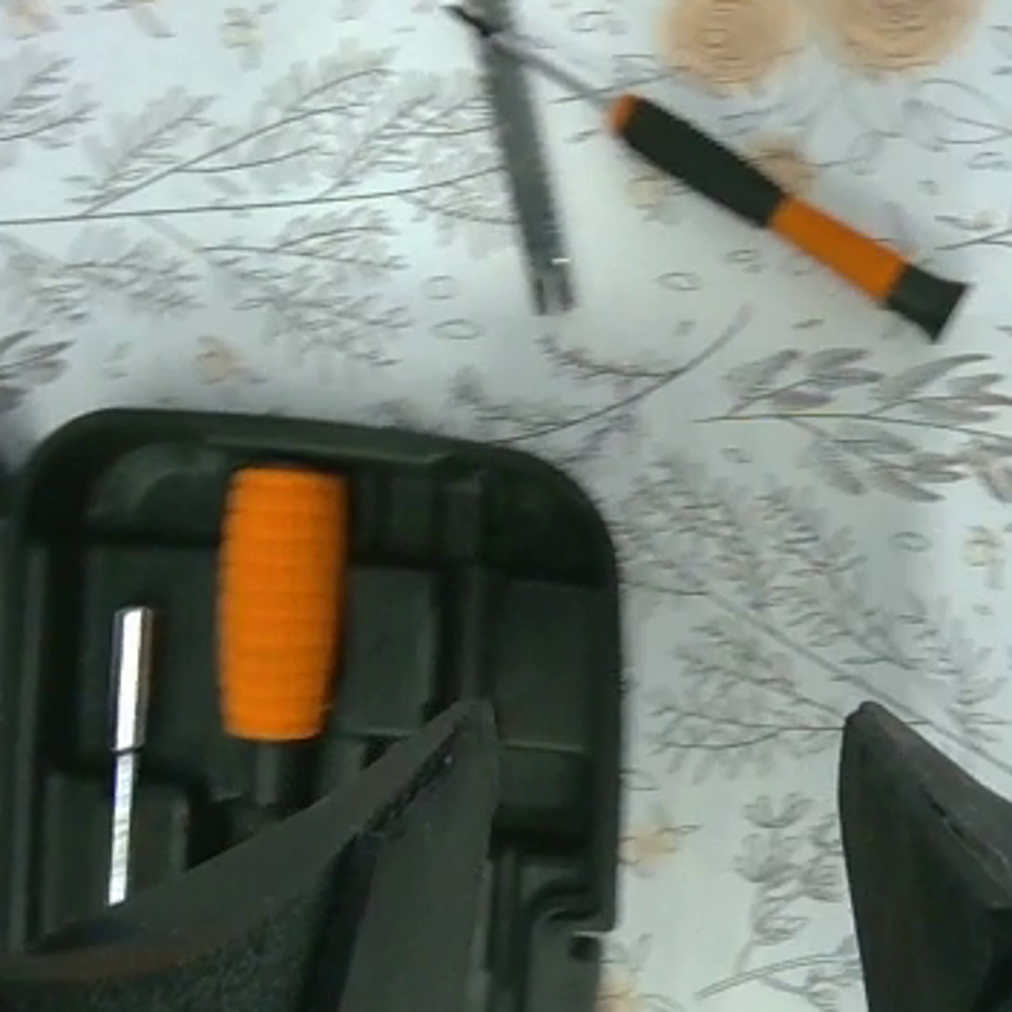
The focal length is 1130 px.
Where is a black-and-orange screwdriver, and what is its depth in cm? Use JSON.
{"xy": [674, 145], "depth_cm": 26.3}
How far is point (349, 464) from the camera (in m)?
0.264
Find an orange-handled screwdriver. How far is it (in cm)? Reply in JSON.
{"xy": [286, 513], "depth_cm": 25.4}
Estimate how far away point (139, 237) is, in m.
0.282
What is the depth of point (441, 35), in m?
0.275
